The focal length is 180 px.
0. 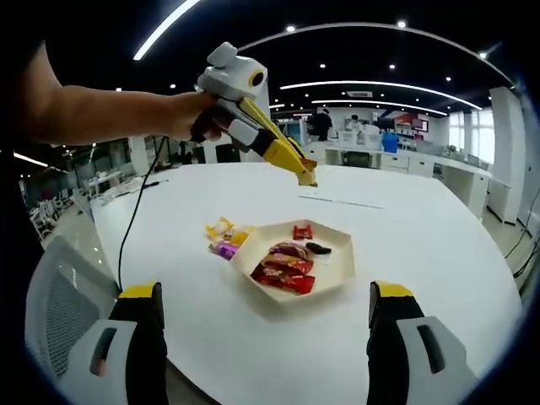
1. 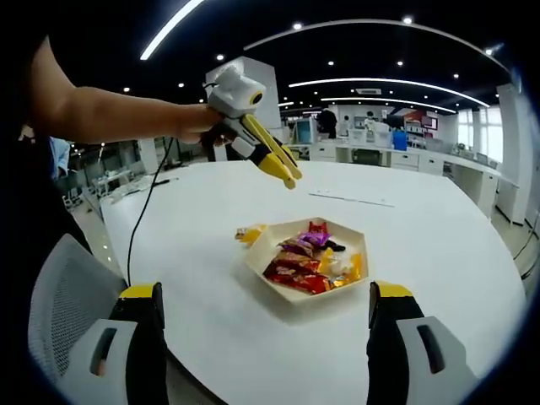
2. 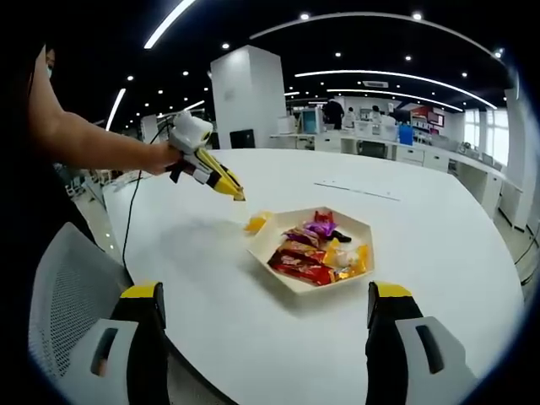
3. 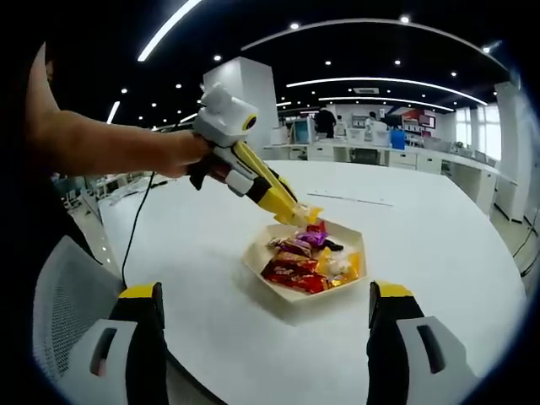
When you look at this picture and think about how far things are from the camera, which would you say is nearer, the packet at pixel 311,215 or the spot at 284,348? spot at 284,348
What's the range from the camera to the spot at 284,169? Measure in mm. 1016
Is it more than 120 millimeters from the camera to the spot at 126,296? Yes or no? No
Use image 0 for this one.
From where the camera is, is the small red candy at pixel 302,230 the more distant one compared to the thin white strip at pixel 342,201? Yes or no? No
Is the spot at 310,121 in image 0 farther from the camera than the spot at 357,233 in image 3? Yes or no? Yes
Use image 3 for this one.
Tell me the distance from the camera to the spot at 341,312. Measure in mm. 192
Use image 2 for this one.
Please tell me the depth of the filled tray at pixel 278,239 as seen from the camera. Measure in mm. 335
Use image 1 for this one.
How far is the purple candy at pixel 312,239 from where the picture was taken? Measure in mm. 313
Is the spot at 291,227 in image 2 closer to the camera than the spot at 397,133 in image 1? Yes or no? Yes
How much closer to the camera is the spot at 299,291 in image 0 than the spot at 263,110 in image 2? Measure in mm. 2500
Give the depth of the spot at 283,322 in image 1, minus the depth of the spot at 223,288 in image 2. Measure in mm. -48
